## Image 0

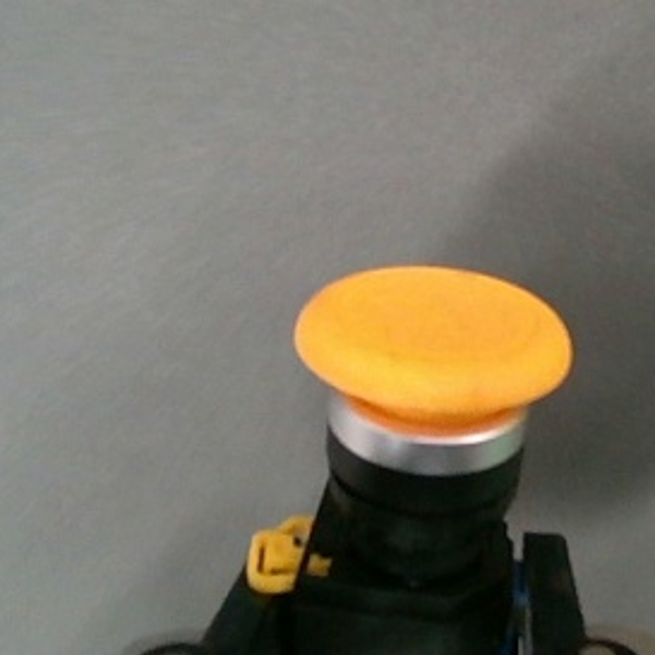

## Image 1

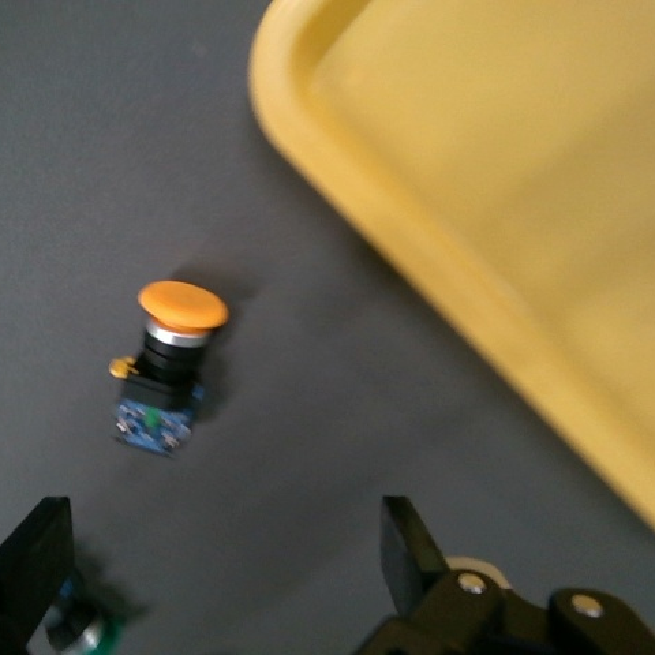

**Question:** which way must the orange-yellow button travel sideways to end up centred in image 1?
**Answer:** Right.

